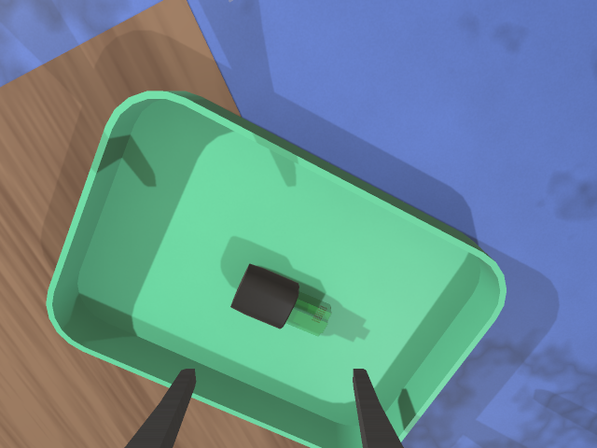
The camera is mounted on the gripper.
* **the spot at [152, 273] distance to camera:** 0.16 metres.
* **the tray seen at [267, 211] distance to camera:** 0.15 metres.
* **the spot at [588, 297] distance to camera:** 0.17 metres.
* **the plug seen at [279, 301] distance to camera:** 0.15 metres.
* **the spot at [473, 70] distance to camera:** 0.14 metres.
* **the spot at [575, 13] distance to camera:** 0.13 metres.
